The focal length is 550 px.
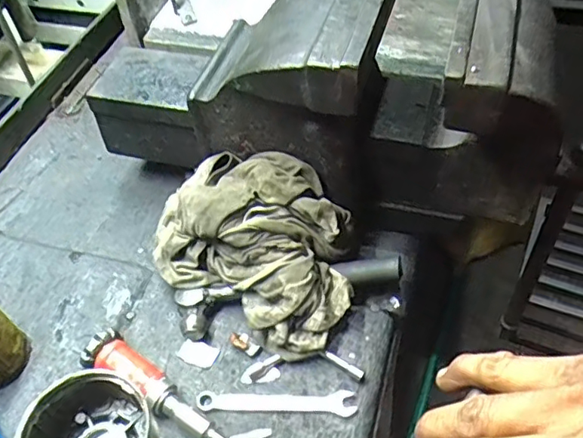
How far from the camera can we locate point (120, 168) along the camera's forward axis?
0.790m

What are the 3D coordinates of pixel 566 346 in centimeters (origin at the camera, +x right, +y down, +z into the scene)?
(72.9, 33.7, 146.3)

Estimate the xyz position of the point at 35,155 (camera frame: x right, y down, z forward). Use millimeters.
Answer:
(-382, -95, 821)

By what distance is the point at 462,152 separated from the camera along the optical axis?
55.0cm

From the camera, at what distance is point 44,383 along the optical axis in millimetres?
580

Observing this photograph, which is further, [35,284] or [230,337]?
[35,284]

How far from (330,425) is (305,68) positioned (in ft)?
1.108

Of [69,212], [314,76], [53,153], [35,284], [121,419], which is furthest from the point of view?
[53,153]

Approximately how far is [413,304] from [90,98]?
114.3cm

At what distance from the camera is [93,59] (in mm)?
935

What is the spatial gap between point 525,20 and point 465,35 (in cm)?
7.3

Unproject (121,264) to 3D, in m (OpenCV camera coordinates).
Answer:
(-0.211, 0.057, 0.683)

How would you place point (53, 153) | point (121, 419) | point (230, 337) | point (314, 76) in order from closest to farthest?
point (121, 419), point (314, 76), point (230, 337), point (53, 153)

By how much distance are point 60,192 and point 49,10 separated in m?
0.834

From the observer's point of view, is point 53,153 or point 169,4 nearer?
point 53,153

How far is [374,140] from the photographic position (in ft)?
1.881

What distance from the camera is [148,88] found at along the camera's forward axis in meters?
0.651

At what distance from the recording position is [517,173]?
540 mm

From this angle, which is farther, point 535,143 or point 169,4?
point 169,4

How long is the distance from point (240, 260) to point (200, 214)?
0.208ft

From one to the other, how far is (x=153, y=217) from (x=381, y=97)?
1.100 feet

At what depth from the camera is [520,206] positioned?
0.590 m

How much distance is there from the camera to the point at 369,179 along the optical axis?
0.620 meters
